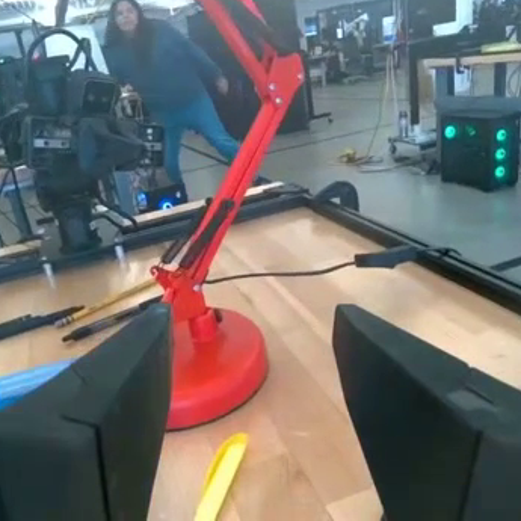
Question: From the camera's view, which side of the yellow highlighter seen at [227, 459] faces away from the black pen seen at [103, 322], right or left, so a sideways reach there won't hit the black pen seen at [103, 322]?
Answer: right

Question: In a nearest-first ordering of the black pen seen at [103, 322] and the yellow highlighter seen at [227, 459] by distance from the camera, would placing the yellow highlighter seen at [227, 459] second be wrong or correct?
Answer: wrong

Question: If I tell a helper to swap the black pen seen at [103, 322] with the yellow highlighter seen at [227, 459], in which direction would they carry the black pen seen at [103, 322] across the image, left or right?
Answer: right

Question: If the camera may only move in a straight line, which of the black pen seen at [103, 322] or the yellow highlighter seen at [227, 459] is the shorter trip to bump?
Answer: the yellow highlighter

